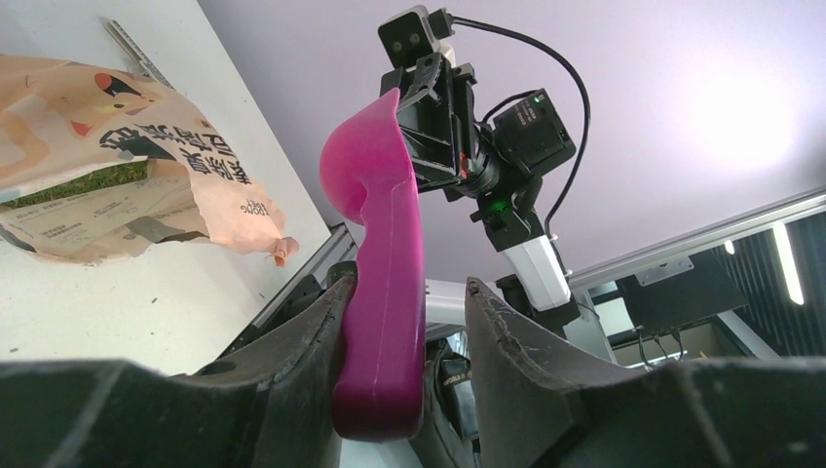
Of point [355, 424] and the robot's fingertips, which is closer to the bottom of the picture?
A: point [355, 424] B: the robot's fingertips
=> A: point [355, 424]
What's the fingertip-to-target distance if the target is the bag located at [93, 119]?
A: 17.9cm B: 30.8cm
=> B: 30.8cm
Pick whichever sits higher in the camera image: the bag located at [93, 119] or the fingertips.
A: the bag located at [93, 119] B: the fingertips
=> A: the bag located at [93, 119]
